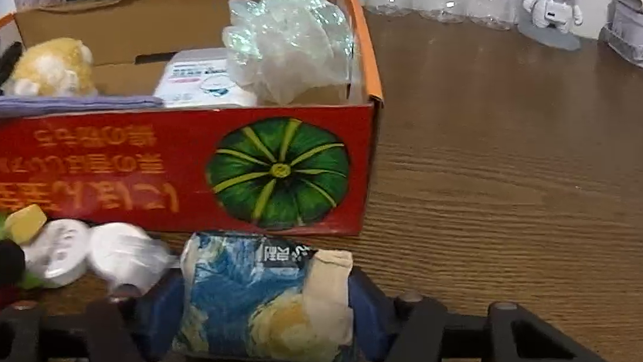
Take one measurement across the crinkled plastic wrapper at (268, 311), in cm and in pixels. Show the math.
True size ≈ 3.9 cm
Opposite edges: (263, 359), (276, 237)
Size in the image = √((276 − 263)² + (359 − 237)²) = 123 px
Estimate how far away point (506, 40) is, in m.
0.41
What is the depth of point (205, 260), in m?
0.13
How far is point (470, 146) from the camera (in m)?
0.25
